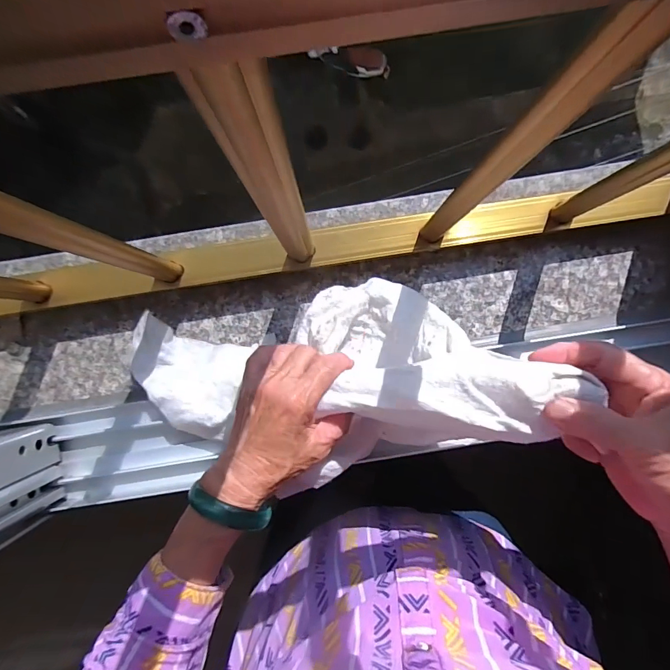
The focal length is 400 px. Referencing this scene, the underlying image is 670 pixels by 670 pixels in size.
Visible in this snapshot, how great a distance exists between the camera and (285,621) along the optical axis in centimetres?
33.5

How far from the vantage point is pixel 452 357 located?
323 millimetres

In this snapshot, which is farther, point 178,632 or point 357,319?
point 357,319

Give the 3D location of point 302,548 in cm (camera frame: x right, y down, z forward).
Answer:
(-3.5, 22.5, 42.6)

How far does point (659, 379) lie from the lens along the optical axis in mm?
246

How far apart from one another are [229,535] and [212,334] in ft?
0.63

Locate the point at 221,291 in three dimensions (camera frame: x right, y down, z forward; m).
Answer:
(-0.115, -0.044, 0.409)

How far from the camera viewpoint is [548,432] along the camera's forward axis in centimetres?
26.1

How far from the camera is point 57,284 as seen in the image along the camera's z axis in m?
0.38

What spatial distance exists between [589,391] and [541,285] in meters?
0.18

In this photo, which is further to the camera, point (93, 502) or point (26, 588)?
point (26, 588)

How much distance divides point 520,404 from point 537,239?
221 mm

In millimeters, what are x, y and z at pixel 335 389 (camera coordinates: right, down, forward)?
(1, 42, 316)

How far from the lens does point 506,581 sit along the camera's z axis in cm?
33.9

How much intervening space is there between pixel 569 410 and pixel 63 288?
0.44 m

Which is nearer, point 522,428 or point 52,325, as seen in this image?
point 522,428

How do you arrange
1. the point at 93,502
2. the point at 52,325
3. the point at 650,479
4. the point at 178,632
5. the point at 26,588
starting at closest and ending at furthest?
1. the point at 650,479
2. the point at 178,632
3. the point at 93,502
4. the point at 52,325
5. the point at 26,588

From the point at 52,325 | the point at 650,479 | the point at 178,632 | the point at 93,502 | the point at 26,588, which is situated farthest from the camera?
the point at 26,588

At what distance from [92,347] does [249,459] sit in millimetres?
226

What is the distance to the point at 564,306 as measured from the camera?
401 millimetres

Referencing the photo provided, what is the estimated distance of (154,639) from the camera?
0.871 ft

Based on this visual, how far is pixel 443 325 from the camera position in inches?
13.30

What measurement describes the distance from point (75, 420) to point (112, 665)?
210mm
